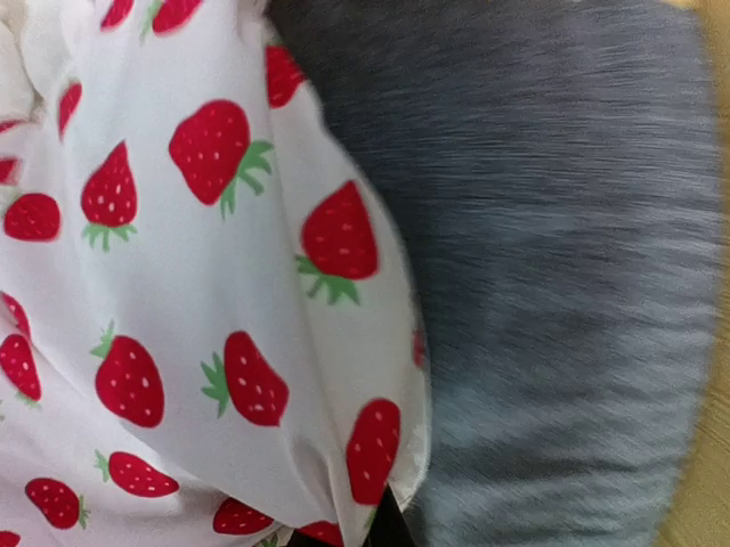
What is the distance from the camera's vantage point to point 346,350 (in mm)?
107

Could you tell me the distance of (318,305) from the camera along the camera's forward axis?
0.11 meters

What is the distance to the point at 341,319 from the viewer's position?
0.356 feet

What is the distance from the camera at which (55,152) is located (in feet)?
0.45

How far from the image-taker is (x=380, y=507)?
0.07 m

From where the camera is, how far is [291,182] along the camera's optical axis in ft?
0.38

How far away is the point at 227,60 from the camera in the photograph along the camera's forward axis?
11.7 centimetres

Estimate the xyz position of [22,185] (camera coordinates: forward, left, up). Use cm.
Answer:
(13.4, 15.6, 4.2)

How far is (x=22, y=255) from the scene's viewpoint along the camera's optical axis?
126 millimetres

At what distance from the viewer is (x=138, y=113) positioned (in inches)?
4.95
